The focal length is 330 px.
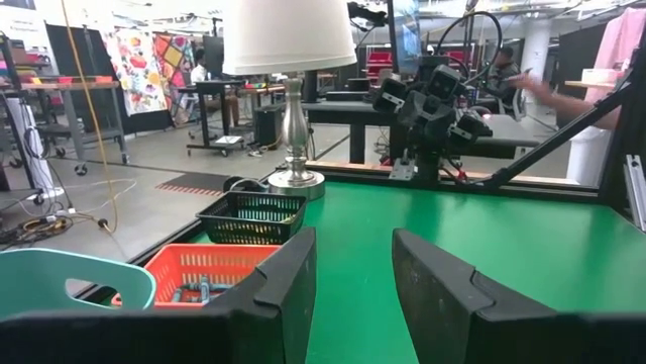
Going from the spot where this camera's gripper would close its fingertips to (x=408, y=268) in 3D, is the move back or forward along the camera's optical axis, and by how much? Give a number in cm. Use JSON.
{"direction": "back", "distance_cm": 2.1}

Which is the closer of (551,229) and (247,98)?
(551,229)

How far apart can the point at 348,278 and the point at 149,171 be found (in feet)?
12.82

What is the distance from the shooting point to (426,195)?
0.71 meters

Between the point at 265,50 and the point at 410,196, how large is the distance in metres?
0.41

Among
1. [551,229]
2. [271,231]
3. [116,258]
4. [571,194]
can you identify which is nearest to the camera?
[271,231]

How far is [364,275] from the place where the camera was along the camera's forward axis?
0.43 meters

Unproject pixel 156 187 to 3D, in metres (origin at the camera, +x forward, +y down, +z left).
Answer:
(3.253, 0.026, 1.689)

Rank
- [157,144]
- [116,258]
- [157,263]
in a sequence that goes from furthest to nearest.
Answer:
[157,144], [116,258], [157,263]

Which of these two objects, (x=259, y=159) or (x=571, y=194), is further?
(x=259, y=159)

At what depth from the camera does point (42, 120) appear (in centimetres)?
394.0

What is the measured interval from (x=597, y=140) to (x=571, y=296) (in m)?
3.04

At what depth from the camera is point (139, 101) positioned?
522.3 centimetres

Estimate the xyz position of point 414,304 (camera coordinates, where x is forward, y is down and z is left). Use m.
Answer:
(0.086, 0.031, -0.023)

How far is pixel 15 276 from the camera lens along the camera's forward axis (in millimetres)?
264

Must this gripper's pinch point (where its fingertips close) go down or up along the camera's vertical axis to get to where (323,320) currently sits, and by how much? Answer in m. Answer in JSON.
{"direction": "down", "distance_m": 0.129}

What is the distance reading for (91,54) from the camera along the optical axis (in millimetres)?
4409

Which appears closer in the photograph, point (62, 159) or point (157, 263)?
point (157, 263)

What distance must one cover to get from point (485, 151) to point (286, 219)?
2.358 ft

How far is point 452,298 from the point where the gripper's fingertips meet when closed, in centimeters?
4.7

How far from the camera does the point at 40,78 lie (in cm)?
327.3

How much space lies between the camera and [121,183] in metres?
3.38

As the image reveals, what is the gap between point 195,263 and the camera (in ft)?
1.32

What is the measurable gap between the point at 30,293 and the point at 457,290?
0.34m

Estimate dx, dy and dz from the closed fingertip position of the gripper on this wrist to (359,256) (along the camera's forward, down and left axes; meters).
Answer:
(0.371, 0.086, -0.040)

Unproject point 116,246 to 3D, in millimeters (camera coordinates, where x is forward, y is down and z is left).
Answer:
(2210, 417, 1427)

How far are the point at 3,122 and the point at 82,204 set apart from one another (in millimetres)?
941
